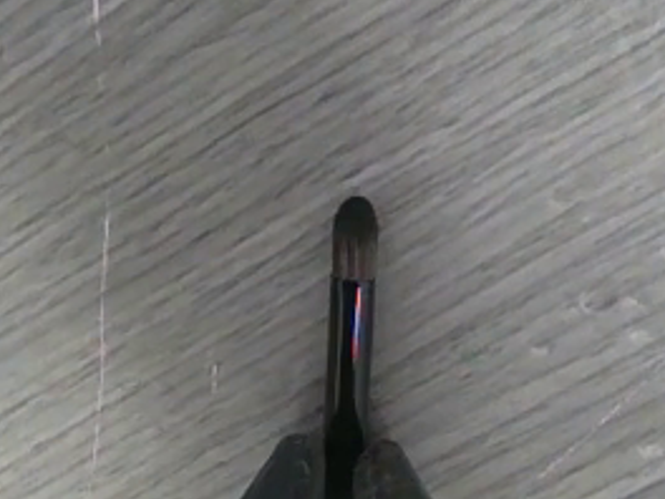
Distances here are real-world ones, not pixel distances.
Compute the norm of the vector from the spot at pixel column 167, row 338 to the spot at pixel column 630, row 112.
0.067 m
How far back from the lens is the spot at pixel column 464, row 240?
0.140 m
The spot at pixel column 630, row 112 is how far from the camera?
0.135 m
Is the spot at pixel column 167, row 338 out past 0.09 m from the camera? (Y/N)
Y
From the camera's point of view, is the spot at pixel column 482, row 71 more than 0.2 m away? (Y/N)
N
how far away is the spot at pixel column 222, row 326 from the camera in this shot
0.146 m
Depth to the spot at pixel column 260, row 351, please.
0.146 m
